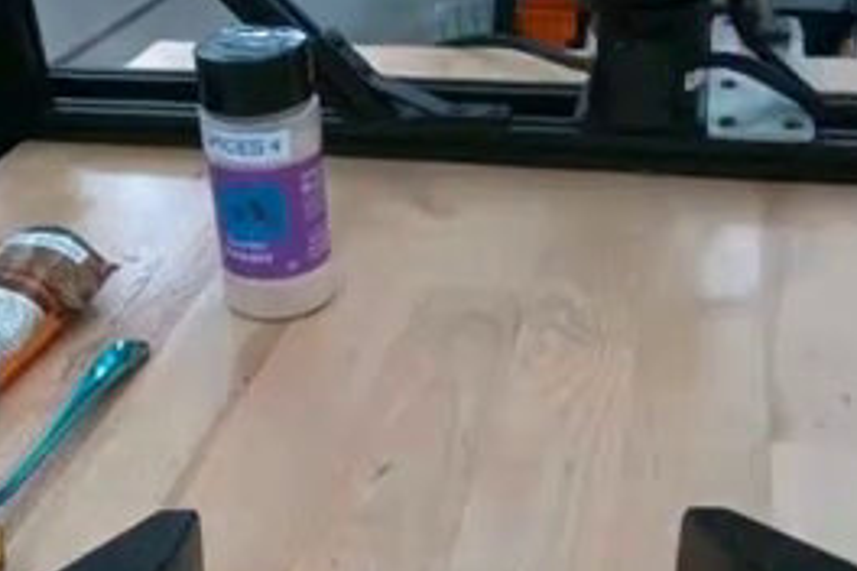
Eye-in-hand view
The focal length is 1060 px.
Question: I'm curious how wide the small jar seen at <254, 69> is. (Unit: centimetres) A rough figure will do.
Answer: Edge to edge, the small jar seen at <254, 69> spans 4 centimetres.

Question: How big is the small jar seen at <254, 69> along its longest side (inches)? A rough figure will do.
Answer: Physically, the small jar seen at <254, 69> is about 5 inches in length.

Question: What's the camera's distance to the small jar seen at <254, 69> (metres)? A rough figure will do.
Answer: The small jar seen at <254, 69> is at a depth of 0.39 metres.

